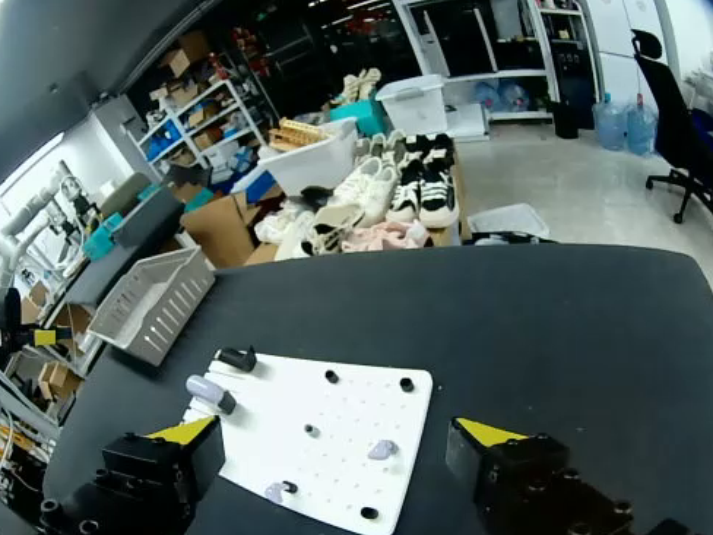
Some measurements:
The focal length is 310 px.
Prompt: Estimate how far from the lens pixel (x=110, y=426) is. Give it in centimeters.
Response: 37.0 centimeters

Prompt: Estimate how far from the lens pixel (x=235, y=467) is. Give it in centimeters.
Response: 25.4 centimeters

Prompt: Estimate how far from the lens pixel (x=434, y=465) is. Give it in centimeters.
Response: 21.0 centimeters

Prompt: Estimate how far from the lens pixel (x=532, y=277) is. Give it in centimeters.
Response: 31.8 centimeters

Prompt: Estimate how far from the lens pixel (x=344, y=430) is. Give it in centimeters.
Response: 25.5 centimeters

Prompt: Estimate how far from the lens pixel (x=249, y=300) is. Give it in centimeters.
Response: 48.0 centimeters

